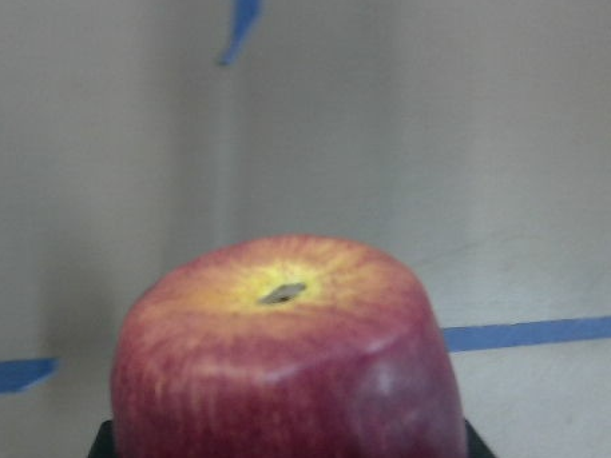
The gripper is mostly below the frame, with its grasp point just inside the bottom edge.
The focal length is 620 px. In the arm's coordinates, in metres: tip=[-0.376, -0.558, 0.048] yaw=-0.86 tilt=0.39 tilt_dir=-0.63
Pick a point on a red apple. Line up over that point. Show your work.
Red apple: at (288, 409)
Where the gripper would land: (281, 443)
Gap right in the picture ≈ -0.018 m
Gap up in the picture ≈ 0.023 m
Picture right, in the arm's axes = (cos(yaw), sin(yaw)) = (cos(-0.86), sin(-0.86)) = (0.652, -0.758)
Picture up, in the arm's axes = (-sin(yaw), cos(yaw)) = (0.758, 0.652)
Move = gap right × picture right + gap up × picture up = -0.018 × (0.652, -0.758) + 0.023 × (0.758, 0.652) = (0.006, 0.029) m
New position = tip + move = (-0.376, -0.558) + (0.006, 0.029) = (-0.370, -0.529) m
Distance to move = √(0.006² + 0.029²) = 0.030 m
Lined up before moving (within 0.02 m)? 0.030 ≥ 0.02, so no
